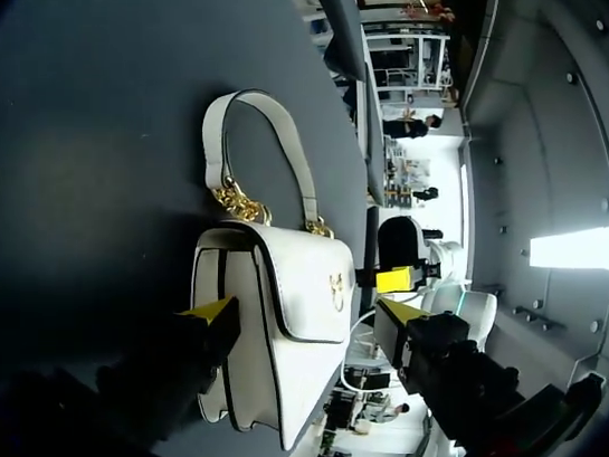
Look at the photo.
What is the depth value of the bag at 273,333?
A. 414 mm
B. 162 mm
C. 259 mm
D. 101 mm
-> D.
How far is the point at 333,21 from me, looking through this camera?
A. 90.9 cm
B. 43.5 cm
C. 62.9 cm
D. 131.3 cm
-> C.
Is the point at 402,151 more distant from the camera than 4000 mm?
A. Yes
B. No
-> A.
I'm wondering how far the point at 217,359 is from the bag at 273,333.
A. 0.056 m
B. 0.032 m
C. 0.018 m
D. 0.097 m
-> B.
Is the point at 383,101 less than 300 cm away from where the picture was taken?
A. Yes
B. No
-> B.
